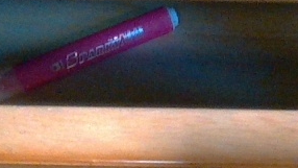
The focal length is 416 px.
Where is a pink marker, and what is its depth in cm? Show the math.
Position in the image: (65, 57)
Endpoints: (58, 48), (68, 73)
Apparent size = sqrt((68 - 58)^2 + (73 - 48)^2) = 27 px
Actual size: about 1.4 cm
Depth = focal length * actual size / apparent size = 416 * 1.4 / 27 = 21.6 cm
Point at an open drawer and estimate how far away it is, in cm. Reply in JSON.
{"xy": [196, 138], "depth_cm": 7.6}
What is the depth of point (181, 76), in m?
0.220
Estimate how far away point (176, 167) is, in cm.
7.9
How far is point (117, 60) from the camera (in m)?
0.226
